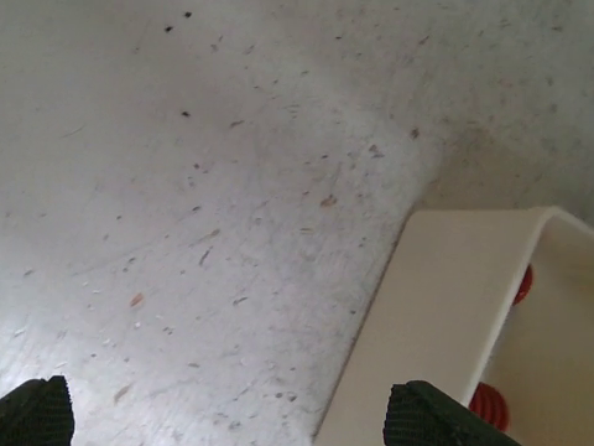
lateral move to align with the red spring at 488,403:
Right: 12 centimetres.
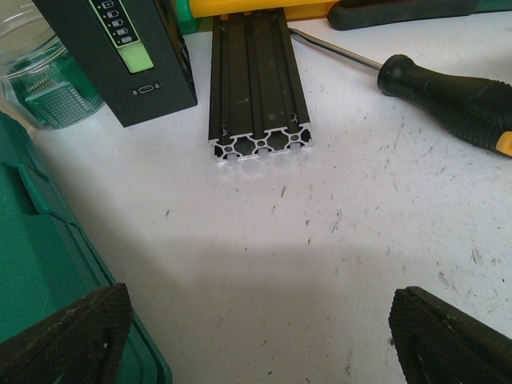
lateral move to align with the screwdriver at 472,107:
Right: 10 centimetres.
